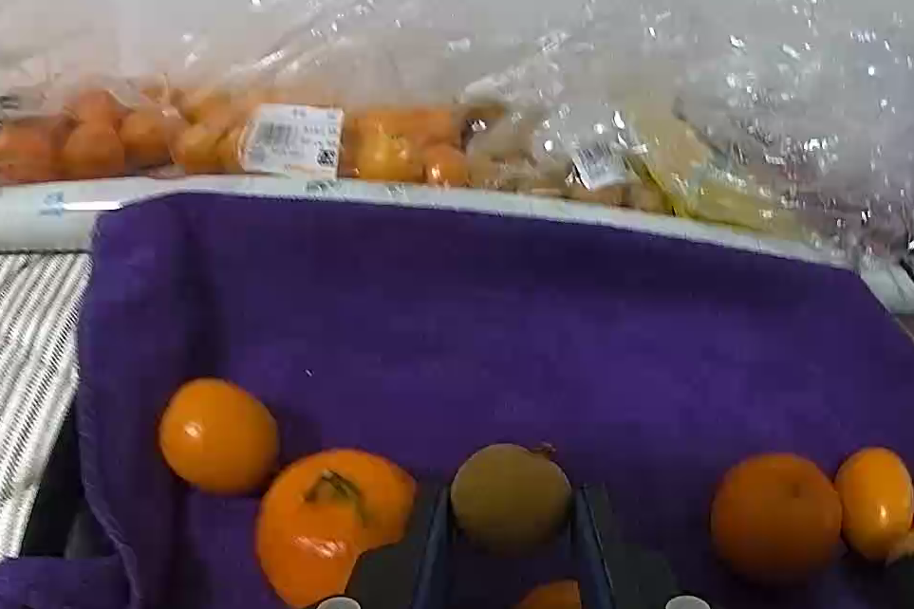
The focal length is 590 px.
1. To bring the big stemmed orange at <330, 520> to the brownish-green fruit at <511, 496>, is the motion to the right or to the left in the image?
Right
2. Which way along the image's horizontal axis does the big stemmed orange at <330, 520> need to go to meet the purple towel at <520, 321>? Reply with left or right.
Right
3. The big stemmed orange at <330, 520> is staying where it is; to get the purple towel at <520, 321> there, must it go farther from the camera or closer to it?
Closer
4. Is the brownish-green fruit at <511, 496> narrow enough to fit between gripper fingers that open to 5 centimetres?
Yes
